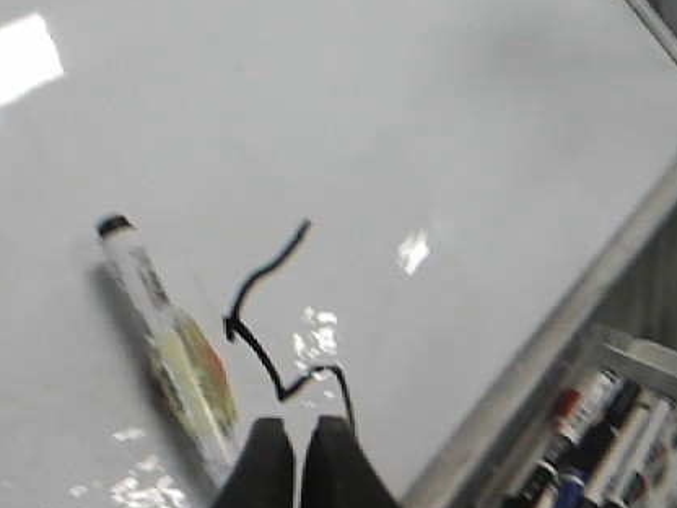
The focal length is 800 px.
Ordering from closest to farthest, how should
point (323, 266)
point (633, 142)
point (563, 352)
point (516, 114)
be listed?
1. point (323, 266)
2. point (563, 352)
3. point (516, 114)
4. point (633, 142)

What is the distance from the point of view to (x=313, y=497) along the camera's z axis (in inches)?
3.64

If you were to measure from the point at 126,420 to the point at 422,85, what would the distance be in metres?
0.261

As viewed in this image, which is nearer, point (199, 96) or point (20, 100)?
point (20, 100)

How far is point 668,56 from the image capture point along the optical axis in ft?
2.062

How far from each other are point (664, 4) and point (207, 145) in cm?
43.2

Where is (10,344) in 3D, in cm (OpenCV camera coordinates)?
(-12.2, 3.3, 29.3)

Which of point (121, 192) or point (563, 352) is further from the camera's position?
point (563, 352)

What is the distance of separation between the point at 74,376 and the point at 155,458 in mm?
45

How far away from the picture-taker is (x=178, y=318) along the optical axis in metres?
0.311

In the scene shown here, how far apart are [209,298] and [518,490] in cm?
30.1

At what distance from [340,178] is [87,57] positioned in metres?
0.135

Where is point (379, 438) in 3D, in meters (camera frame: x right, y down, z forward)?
(0.019, 0.084, 0.369)

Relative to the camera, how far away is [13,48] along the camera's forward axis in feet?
1.086

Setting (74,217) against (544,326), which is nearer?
(74,217)

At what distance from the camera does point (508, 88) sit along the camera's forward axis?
0.509 metres

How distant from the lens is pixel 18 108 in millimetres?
324

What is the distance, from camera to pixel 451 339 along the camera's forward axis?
413 mm

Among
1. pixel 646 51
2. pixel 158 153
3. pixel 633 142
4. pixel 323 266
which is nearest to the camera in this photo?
pixel 158 153

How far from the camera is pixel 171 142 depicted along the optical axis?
1.179ft

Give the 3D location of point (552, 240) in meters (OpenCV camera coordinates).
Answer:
(0.126, -0.008, 0.482)

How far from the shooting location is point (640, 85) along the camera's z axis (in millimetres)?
594

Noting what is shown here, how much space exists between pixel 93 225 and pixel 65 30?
0.091 m
